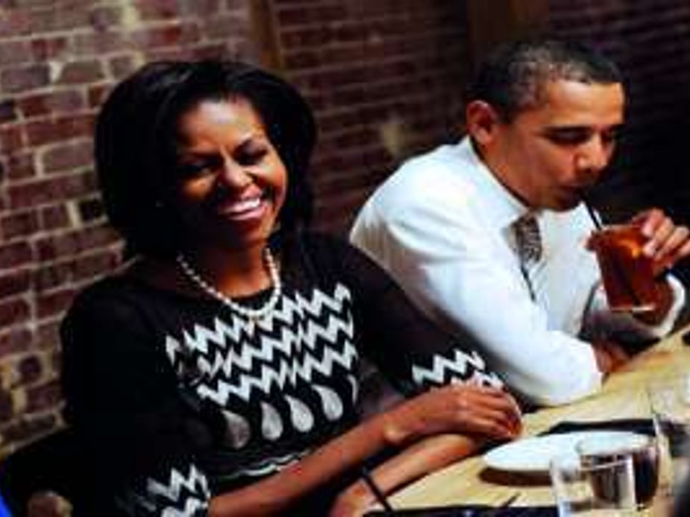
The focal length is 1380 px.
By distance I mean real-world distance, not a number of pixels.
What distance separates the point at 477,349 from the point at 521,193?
0.43 meters

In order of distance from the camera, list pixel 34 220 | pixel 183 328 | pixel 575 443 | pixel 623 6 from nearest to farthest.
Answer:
pixel 575 443, pixel 183 328, pixel 34 220, pixel 623 6

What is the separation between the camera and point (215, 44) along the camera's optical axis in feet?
13.7

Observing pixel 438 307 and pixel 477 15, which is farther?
pixel 477 15

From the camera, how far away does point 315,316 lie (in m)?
2.47

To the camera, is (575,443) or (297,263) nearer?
(575,443)

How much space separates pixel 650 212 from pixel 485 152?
420 mm

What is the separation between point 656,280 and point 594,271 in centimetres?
29

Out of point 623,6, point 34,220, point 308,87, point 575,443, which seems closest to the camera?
point 575,443

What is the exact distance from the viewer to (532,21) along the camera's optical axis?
18.4ft

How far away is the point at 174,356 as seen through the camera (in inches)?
90.0

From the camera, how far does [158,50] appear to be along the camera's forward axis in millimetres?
3967

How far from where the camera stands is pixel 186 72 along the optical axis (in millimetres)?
2409

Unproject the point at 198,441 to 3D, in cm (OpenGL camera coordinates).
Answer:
(-24, -30, -227)

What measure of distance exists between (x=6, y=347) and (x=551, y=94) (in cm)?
155

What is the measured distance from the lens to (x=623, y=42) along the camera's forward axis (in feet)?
21.1

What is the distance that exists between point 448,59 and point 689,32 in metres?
2.06

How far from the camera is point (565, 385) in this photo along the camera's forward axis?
2.46m

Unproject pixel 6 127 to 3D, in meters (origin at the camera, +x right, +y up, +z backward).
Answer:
(-0.86, 0.33, -3.52)

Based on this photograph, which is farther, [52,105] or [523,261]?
[52,105]

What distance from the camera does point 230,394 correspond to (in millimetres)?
2322

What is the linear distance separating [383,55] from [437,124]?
0.41 metres

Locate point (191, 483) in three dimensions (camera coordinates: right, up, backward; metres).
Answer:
(-0.24, -0.35, -2.15)
